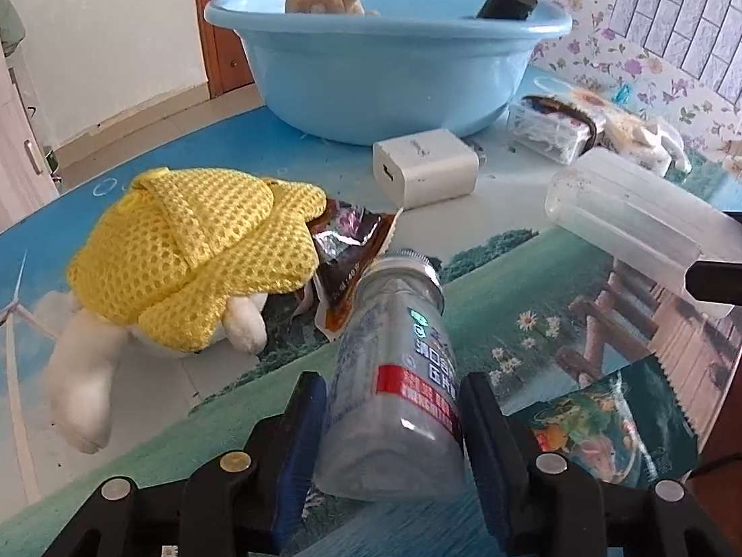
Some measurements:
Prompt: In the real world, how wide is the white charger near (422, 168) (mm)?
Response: 56 millimeters.

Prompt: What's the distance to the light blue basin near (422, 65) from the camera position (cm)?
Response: 18.7 centimeters.

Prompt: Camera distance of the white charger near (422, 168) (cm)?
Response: 19.7 centimeters.

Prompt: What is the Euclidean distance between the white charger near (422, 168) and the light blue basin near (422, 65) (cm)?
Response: 5.4 centimeters.

